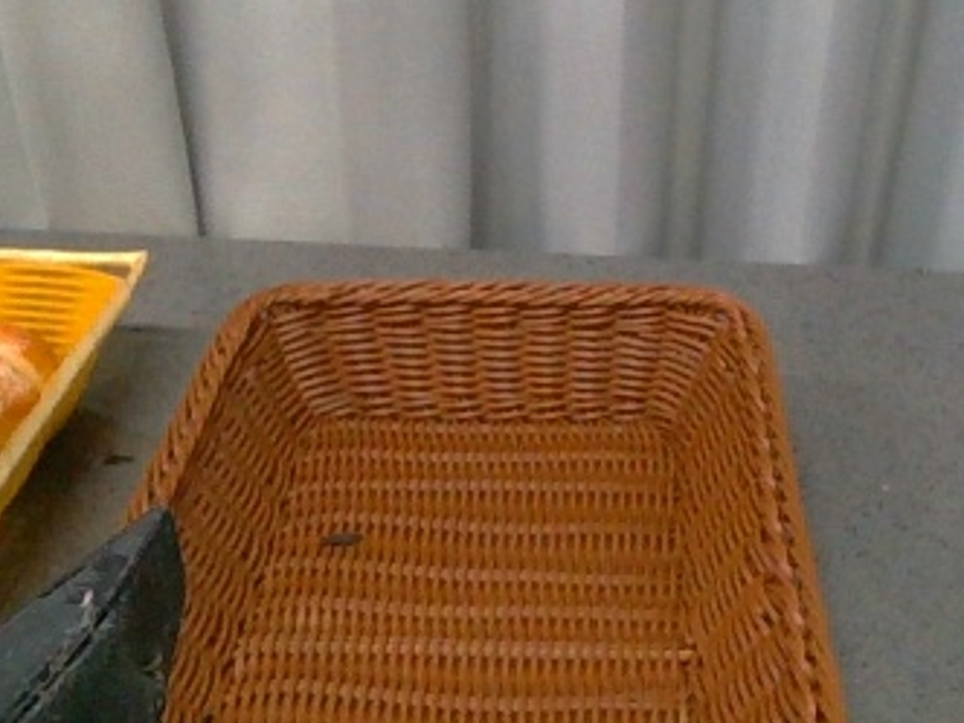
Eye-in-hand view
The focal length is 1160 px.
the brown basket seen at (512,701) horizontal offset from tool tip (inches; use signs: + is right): -0.8
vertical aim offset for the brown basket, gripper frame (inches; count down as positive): +10.3
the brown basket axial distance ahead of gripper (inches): 7.9
